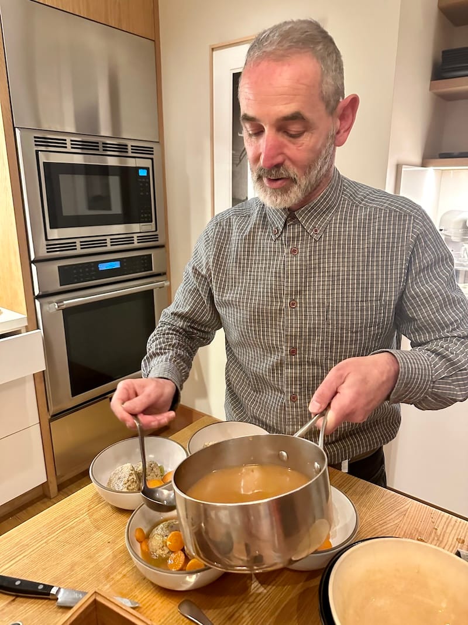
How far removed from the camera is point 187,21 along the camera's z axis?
7.30ft

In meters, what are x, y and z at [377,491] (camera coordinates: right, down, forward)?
(0.30, 0.37, 0.95)

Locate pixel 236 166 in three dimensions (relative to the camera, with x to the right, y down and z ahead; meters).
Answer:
(0.01, -0.70, 2.20)

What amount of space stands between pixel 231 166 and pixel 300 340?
136 cm

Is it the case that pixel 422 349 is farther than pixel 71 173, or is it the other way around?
pixel 71 173

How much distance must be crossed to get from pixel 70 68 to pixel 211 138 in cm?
69

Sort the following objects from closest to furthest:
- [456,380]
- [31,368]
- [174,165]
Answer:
[456,380]
[31,368]
[174,165]

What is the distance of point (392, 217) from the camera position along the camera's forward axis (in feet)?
3.58

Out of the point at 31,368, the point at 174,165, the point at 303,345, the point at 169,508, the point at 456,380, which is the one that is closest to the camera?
the point at 169,508

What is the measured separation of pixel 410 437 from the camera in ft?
6.71

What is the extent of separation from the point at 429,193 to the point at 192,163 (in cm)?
117

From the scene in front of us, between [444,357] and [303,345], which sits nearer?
[444,357]

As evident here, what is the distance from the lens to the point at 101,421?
2447 mm

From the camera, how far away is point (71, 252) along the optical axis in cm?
210

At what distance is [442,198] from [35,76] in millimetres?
1847

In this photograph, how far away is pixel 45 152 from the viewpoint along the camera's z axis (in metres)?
1.94

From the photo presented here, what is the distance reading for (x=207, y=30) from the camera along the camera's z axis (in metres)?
2.16

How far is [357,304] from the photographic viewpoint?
43.0 inches

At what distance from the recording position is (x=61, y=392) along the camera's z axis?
2191 millimetres

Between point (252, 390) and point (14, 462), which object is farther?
point (14, 462)

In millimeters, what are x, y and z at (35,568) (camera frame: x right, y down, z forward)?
(-335, 431, 773)

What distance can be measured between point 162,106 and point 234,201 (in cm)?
68

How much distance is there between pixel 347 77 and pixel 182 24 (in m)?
0.98
